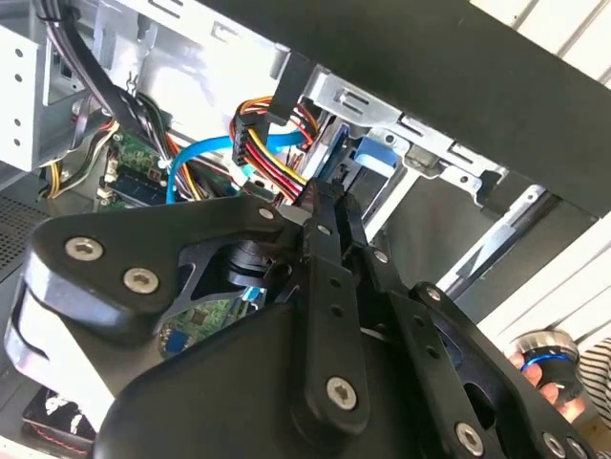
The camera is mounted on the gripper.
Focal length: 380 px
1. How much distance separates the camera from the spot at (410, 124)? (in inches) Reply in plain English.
Seen from the camera, the spot at (410, 124) lies at a depth of 5.3 in.
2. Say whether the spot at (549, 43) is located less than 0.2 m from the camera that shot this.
No
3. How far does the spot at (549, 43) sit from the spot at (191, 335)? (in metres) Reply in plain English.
The spot at (549, 43) lies at a distance from the spot at (191, 335) of about 0.447 m.
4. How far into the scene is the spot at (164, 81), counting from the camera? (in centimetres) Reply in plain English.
From the lens, the spot at (164, 81) is about 30.7 cm away.
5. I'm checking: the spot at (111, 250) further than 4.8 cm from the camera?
Yes
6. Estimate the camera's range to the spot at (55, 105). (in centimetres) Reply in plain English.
The range from the camera to the spot at (55, 105) is 22.6 cm.
